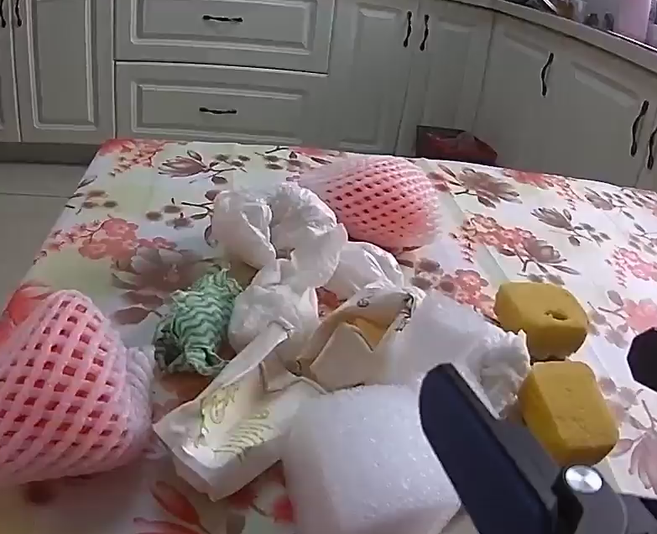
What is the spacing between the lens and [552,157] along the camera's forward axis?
139.8cm

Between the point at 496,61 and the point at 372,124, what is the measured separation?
20.43 inches

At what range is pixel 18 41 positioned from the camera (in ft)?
4.750

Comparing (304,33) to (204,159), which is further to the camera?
(304,33)

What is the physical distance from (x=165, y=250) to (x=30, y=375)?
206 mm

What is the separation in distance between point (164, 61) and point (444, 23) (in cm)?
99.6

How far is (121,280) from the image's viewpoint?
345 mm

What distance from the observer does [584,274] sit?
0.460 m

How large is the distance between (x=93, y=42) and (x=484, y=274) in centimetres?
161.2

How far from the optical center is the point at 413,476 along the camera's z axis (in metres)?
0.185

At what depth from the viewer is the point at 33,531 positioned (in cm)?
18.6

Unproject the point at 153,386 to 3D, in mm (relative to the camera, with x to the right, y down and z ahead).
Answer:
(-95, 69, 274)

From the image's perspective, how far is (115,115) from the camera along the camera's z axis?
167.3 centimetres

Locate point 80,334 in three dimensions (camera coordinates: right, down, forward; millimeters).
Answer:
(-105, 31, 203)

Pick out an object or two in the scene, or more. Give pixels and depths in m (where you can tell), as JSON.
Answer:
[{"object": "pink foam fruit net", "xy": [62, 402]}, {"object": "white foam block", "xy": [364, 482], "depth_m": 0.182}, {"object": "green-patterned scrap", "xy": [196, 318], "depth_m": 0.275}, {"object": "printed paper wrapper", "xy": [234, 415], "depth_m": 0.241}]

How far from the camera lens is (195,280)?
0.358m

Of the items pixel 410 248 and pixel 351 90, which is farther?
pixel 351 90

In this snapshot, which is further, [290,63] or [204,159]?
[290,63]
